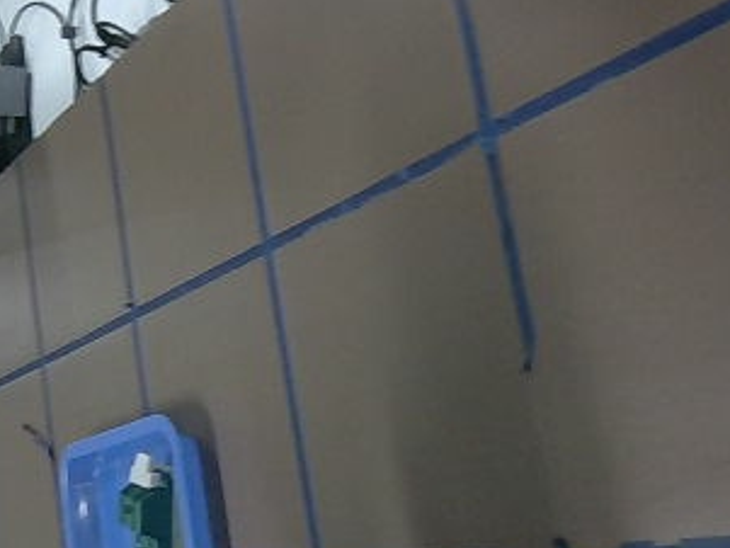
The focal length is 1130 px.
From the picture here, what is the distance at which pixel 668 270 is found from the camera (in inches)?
22.24

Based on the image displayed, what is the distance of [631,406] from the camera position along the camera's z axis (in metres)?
0.584

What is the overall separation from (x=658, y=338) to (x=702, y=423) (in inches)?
1.81

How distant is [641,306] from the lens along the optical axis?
1.898ft

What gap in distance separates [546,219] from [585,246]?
0.098 feet

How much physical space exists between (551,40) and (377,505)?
32.1 centimetres

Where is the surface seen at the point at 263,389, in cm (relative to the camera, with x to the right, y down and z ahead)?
(-7.8, 8.8, 85.8)

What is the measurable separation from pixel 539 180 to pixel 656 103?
84 mm

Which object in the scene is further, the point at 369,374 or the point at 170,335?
the point at 170,335

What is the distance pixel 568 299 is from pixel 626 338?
0.042m

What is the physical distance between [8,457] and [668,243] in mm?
959

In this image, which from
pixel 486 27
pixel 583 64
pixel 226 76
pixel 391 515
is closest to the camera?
pixel 583 64

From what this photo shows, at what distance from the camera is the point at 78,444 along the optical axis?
1.079 m

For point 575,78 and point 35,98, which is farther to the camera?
point 35,98

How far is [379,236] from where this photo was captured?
2.430 ft

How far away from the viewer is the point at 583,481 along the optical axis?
1.999 ft

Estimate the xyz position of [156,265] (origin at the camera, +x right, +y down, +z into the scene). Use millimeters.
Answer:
(-186, -8, 993)

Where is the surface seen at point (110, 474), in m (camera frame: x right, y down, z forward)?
(-0.245, 0.193, 1.071)

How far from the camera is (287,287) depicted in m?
0.827

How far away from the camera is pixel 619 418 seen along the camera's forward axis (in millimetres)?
590

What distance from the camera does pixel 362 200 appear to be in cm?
75.4

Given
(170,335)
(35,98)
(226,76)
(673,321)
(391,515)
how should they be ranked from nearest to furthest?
(673,321) < (391,515) < (226,76) < (170,335) < (35,98)

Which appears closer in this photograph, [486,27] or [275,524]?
[486,27]
